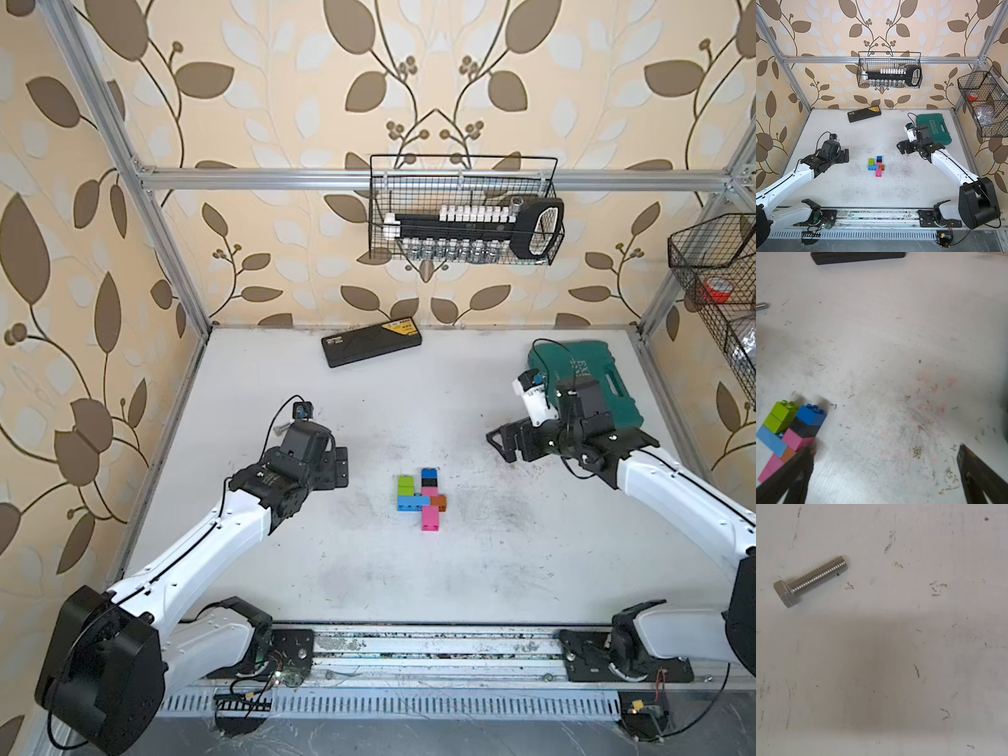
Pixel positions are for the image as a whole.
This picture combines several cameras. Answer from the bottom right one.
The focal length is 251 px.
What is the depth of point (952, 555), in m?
0.25
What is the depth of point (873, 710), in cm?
21.2
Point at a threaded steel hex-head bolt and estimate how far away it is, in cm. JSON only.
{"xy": [809, 581], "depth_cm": 22.7}
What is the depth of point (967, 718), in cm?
21.1
